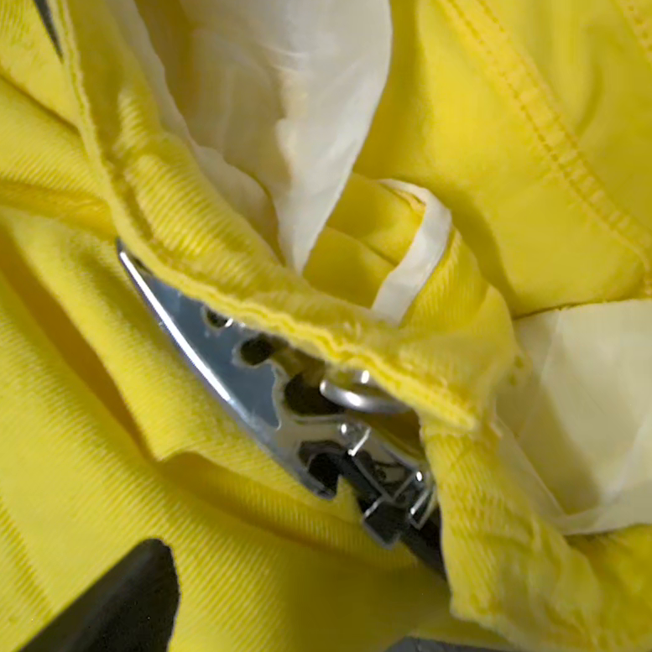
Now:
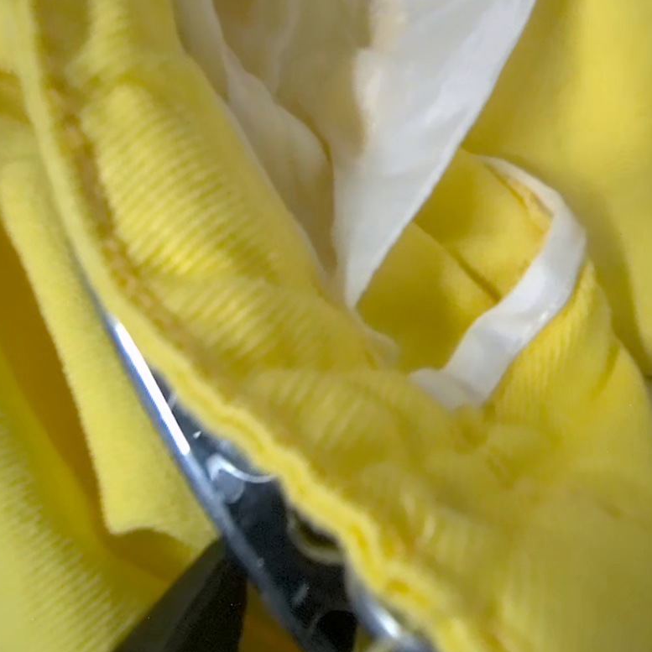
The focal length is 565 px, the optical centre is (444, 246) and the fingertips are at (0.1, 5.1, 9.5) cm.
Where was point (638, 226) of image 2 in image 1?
[496, 209]
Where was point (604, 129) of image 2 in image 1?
[457, 147]
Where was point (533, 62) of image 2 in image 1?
[399, 113]
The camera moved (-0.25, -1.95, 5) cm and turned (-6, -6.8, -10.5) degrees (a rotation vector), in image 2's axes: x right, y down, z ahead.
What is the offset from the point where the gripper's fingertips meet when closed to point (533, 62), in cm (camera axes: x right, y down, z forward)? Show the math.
Match in image 1: (399, 113)
Lens distortion: small
Without the rotation = (399, 113) rotated by (6, 6.8, 10.5) degrees = (497, 49)
Parallax in x = 497 - 533 = -36 px
Pixels from centre = 497 - 444 = 53 px
Depth = (focal length * move right - pixels from centre * move ahead) / parallax = (565 * (-0.25) - 53 * 5) / (-36) = (-141.25 - 265) / (-36) = -406.25 / (-36) = 11.3 cm
Right of the camera ~ 1.8 cm
Down from the camera ~ -3.4 cm
From the fingertips = (right, down, depth) - fingertips = (1.8, -3.4, 11.3) - (0.1, 5.1, 9.5) = (1.7, -8.5, 1.8) cm
Between the fingers? no
